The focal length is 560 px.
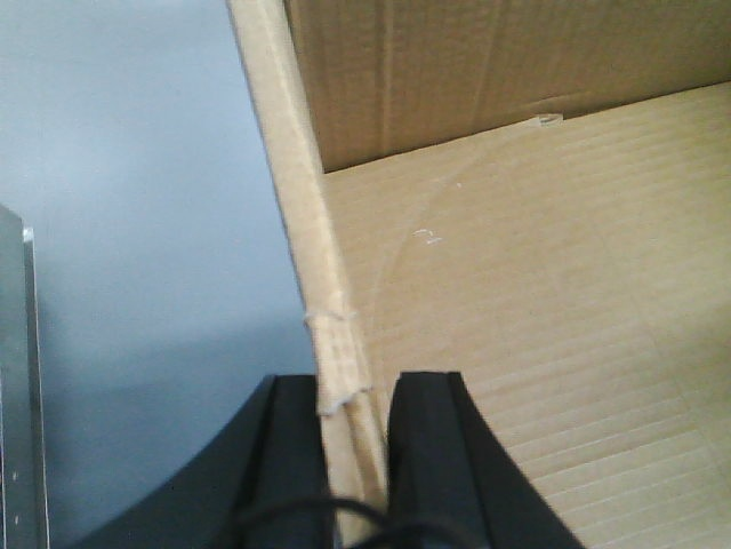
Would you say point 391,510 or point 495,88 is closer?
point 391,510

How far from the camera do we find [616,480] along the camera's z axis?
26.1cm

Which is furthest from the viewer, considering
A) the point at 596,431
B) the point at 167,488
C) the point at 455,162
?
the point at 455,162

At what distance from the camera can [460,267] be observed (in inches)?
12.00

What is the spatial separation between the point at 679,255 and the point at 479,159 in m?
0.120

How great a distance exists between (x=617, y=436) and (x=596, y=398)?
0.061 feet

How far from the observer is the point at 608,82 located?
0.325 meters

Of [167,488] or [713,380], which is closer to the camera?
[167,488]

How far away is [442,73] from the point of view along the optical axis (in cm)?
28.3

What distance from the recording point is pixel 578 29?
279 millimetres

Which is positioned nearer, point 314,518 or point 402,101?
point 314,518

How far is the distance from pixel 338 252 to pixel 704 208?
0.298m

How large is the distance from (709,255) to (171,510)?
326 millimetres

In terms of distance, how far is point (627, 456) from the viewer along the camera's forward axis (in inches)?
10.42

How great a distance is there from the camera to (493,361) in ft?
0.930

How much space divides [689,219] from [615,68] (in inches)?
3.72

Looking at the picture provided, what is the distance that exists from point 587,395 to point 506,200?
0.113 m

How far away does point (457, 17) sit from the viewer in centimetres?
25.1

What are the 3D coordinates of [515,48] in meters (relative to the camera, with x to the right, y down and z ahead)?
(0.081, -0.100, 0.282)

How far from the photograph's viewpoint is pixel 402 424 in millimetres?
92

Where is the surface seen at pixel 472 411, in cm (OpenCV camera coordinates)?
(2.0, 2.8, 9.7)

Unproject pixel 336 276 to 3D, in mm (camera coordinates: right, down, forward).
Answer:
(-3, 5, 102)

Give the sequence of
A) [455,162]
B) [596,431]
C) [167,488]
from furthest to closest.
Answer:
1. [455,162]
2. [596,431]
3. [167,488]
